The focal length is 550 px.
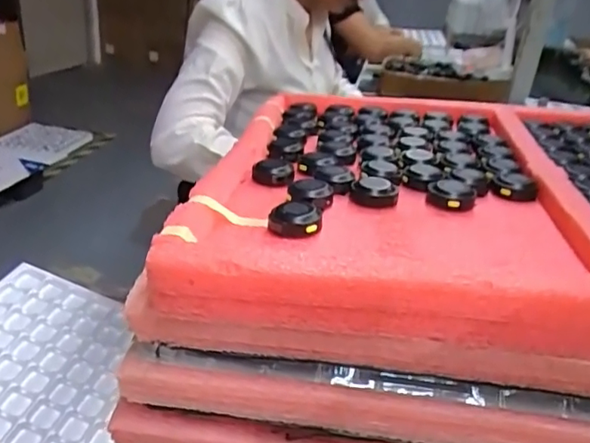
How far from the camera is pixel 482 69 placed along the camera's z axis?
1.243 meters

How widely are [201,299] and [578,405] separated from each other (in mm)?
190

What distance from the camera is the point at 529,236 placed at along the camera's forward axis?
1.103 feet

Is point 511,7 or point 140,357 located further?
point 511,7

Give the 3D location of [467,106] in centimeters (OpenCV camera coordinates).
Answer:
(16.1, -10.8, 51.5)

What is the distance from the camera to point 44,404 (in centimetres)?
78.6

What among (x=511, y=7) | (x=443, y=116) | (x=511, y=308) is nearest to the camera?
(x=511, y=308)

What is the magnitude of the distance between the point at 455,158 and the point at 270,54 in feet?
1.933

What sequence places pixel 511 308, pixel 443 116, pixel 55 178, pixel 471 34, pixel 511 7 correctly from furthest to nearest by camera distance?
pixel 55 178, pixel 471 34, pixel 511 7, pixel 443 116, pixel 511 308

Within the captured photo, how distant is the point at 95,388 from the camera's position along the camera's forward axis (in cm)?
82.5

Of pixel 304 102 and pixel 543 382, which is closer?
pixel 543 382

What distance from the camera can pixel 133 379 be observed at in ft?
0.971

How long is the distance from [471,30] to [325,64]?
2.185 feet

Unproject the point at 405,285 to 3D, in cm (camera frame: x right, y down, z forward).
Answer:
(4.8, 2.8, 24.1)

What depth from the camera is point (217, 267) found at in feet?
0.826

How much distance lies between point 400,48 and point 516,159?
118.6 centimetres

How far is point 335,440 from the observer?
11.31 inches

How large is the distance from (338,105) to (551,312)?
33.9cm

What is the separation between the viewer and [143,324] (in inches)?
11.05

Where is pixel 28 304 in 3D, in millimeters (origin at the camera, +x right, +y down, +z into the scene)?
(-448, 139, 923)

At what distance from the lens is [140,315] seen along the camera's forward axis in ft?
0.913

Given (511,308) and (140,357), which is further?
(140,357)

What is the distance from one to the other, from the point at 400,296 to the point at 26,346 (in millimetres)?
782
